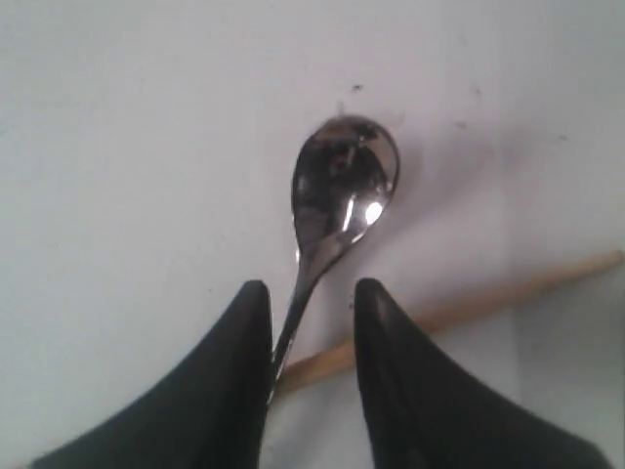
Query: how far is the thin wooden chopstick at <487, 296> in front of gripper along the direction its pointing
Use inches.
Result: The thin wooden chopstick at <487, 296> is 1.2 inches ahead.
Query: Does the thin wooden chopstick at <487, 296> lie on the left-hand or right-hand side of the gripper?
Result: The answer is right.
